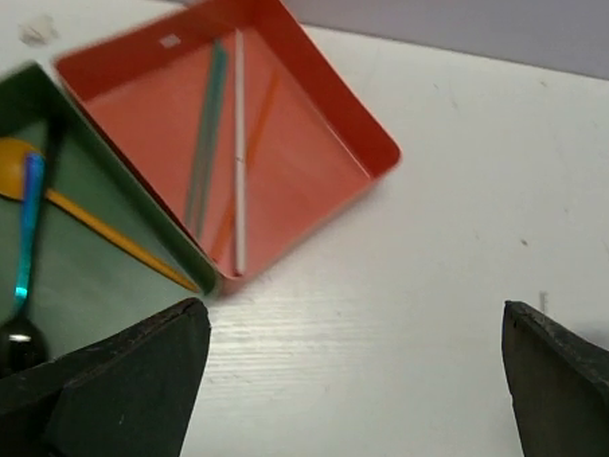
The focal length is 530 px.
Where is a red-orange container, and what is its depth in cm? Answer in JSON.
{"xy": [317, 149], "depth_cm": 48.0}
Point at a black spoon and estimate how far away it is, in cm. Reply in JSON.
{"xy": [15, 347], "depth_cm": 34.6}
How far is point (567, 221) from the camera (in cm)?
56.6
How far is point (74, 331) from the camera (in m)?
0.371
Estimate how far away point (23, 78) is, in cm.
35.3
